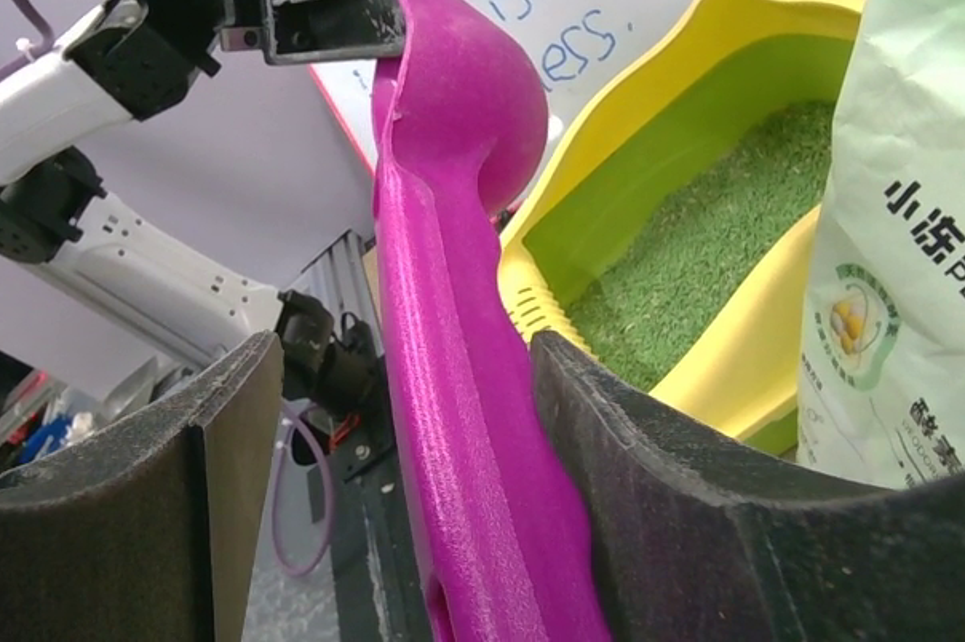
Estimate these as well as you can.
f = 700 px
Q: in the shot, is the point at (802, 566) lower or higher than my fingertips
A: lower
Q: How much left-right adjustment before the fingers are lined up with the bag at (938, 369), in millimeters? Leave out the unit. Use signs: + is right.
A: 170
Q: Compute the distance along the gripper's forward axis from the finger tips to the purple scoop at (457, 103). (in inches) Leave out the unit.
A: 1.9
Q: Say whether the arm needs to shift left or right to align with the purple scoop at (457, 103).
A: right
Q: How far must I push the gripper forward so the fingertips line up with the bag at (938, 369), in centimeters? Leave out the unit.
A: 3.0
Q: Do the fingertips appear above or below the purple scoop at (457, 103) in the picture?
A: below
